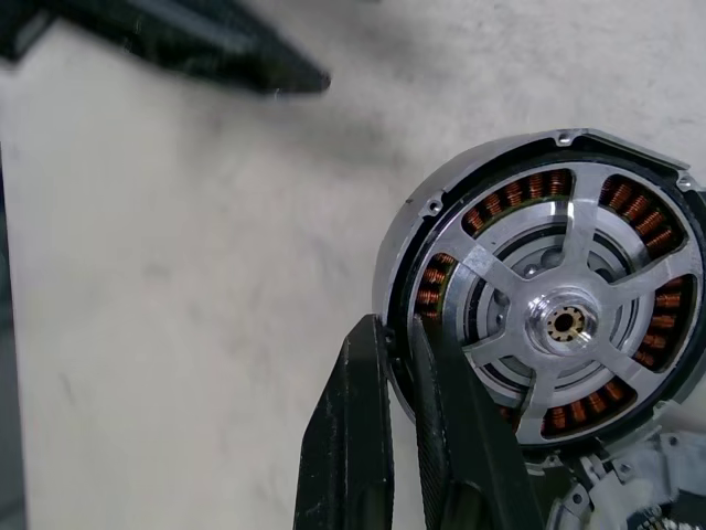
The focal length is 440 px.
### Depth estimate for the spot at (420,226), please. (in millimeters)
94 mm.

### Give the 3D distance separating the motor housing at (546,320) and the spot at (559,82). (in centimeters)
11.6 cm.

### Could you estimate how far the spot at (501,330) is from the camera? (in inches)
3.7 in.

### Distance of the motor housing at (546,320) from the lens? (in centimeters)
9.2 cm.

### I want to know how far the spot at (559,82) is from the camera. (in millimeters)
164 mm.

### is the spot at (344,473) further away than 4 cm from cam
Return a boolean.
True

